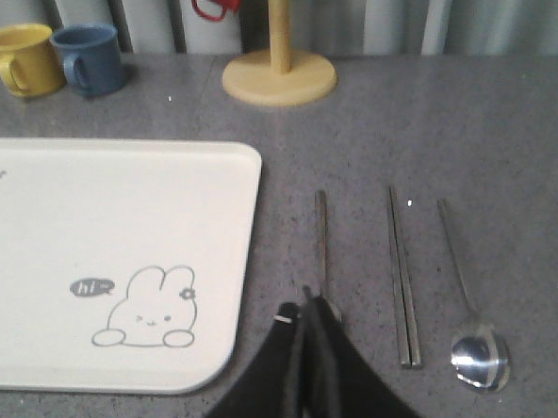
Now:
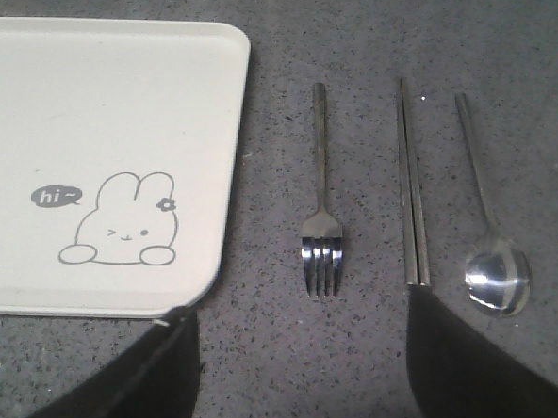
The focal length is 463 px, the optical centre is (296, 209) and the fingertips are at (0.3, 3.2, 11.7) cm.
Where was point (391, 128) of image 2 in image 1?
[383, 227]
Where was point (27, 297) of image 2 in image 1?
[63, 376]
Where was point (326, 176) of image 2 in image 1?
[327, 269]
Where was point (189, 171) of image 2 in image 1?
[208, 265]
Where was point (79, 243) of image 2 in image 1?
[110, 328]
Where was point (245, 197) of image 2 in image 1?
[256, 287]
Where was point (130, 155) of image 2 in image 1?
[157, 252]
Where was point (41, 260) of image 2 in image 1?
[76, 343]
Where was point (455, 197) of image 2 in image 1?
[441, 286]
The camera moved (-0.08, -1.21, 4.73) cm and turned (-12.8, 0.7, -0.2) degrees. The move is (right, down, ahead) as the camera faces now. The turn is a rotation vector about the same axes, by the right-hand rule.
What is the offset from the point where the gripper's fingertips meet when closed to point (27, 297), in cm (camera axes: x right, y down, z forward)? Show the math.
In image 1: (63, 376)
Lens distortion: small
With the camera's turn undone = (63, 376) rotated by (12.8, -0.7, 0.2) degrees = (68, 266)
Parallax in x = 68 - 27 = 41 px
Pixels from centre = 68 - 296 = -228 px
Depth = (focal length · move right - pixels from centre · move ahead) / parallax = (463 · (-0.08) - (-228) · 4.73) / 41 = (-37.04 - (-1078.44)) / 41 = 1041.4 / 41 = 25.4 cm
Right of the camera ≈ -14.6 cm
Down from the camera ≈ 4.8 cm
From the fingertips = (right, down, depth) - fingertips = (-14.6, 4.8, 25.4) - (0.3, 3.2, 11.7) = (-14.9, 1.6, 13.7) cm
Between the fingers? no
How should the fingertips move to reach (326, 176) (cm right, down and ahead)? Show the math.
In image 1: (327, 269)
Lens distortion: small
With the camera's turn undone = (327, 269) rotated by (12.8, -0.7, 0.2) degrees = (321, 165)
Parallax in y = 165 - 176 = -11 px
Pixels from centre = 165 - 209 = -44 px
Depth = (focal length · move down - pixels from centre · move ahead) / parallax = (463 · (-1.21) - (-44) · 4.73) / (-11) = (-560.23 - (-208.12)) / (-11) = -352.11 / (-11) = 32.0 cm
Right of the camera = (x - centre x) · depth / focal length = (326 - 296) · 32.0 / 463 = 2.1 cm
Down from the camera = (y - centre y) · depth / focal length = (176 - 209) · 32.0 / 463 = -2.3 cm
From the fingertips = (right, down, depth) - fingertips = (2.1, -2.3, 32.0) - (0.3, 3.2, 11.7) = (1.8, -5.5, 20.3) cm
Between the fingers? no
